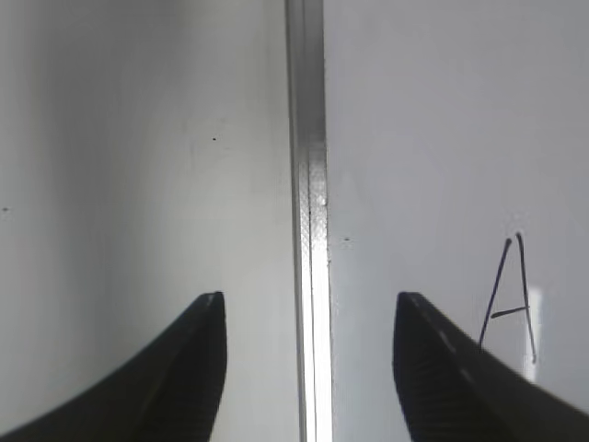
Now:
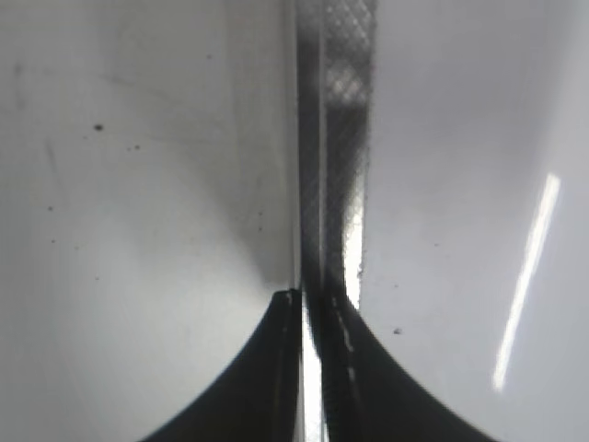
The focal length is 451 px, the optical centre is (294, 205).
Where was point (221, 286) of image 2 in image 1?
[252, 210]
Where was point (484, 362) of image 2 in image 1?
[372, 259]
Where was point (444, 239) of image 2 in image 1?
[342, 189]
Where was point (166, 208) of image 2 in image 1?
[233, 174]
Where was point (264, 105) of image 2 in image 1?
[270, 134]
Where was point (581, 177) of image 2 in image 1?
[390, 162]
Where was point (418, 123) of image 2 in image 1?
[325, 140]
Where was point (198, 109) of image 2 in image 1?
[248, 135]
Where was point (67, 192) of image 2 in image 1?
[198, 166]
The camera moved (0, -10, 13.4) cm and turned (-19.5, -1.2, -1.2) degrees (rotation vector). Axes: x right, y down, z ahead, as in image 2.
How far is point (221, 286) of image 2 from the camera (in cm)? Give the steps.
Match in image 1: (252, 210)
Lens distortion: small
Without the rotation = (252, 210) rotated by (19.5, 1.2, 1.2) degrees = (261, 50)
Shift in y = 50 - 286 = -236 px
Pixels from centre = 50 - 205 = -155 px
Depth = (focal length * move down - pixels from centre * move ahead) / shift = (451 * (-10) - (-155) * 13.4) / (-236) = (-4510 - (-2077)) / (-236) = -2433 / (-236) = 10.3 cm
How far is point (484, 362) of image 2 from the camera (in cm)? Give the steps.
Match in image 1: (372, 259)
Lens distortion: small
Without the rotation = (372, 259) rotated by (19.5, 1.2, 1.2) degrees = (384, 105)
Shift in y = 105 - 362 = -257 px
Pixels from centre = 105 - 205 = -100 px
Depth = (focal length * move down - pixels from centre * move ahead) / shift = (451 * (-10) - (-100) * 13.4) / (-257) = (-4510 - (-1340)) / (-257) = -3170 / (-257) = 12.3 cm
